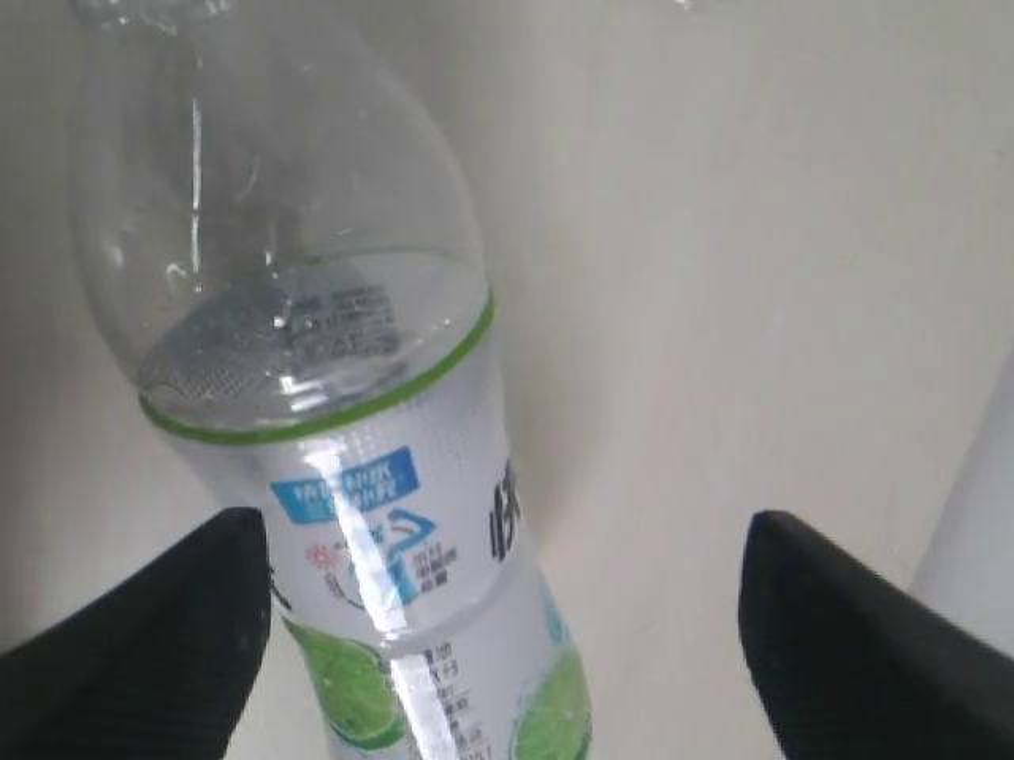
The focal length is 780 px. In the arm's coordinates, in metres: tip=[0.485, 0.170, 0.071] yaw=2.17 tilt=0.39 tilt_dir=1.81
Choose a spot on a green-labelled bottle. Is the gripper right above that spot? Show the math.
Green-labelled bottle: pixel (381, 475)
Spot straight below the gripper: (458, 467)
Error right in the picture ≈ -0.015 m
Error up in the picture ≈ 0.004 m
Picture right, in the arm's axes = (cos(yaw), sin(yaw)) = (cos(2.17), sin(2.17)) = (-0.564, 0.826)
Picture up, in the arm's axes = (-sin(yaw), cos(yaw)) = (-0.826, -0.564)
Move = error right × picture right + error up × picture up = -0.015 × (-0.564, 0.826) + 0.004 × (-0.826, -0.564) = (0.005, -0.015) m
Goal = tip + move = (0.485, 0.170) + (0.005, -0.015) = (0.490, 0.155) m
Distance to move = √(0.005² + (-0.015)²) = 0.016 m
Lined up (within 0.02 m)? 0.016 < 0.02, so yes
